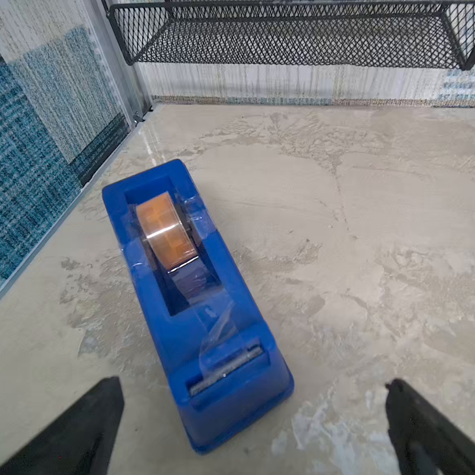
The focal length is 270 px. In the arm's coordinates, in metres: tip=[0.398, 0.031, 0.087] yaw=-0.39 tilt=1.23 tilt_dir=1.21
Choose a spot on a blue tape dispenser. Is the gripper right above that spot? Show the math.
Blue tape dispenser: at (197, 297)
Where the gripper would land: (264, 437)
Error right in the picture ≈ -0.032 m
Error up in the picture ≈ 0.049 m
Picture right, in the arm's axes = (cos(yaw), sin(yaw)) = (cos(-0.39), sin(-0.39)) = (0.925, -0.380)
Picture up, in the arm's axes = (-sin(yaw), cos(yaw)) = (0.380, 0.925)
Move = error right × picture right + error up × picture up = -0.032 × (0.925, -0.380) + 0.049 × (0.380, 0.925) = (-0.011, 0.057) m
Goal = tip + move = (0.398, 0.031) + (-0.011, 0.057) = (0.387, 0.088) m
Length of the move = √((-0.011)² + 0.057²) = 0.058 m
Lined up (within 0.02 m)? 0.058 ≥ 0.02, so no
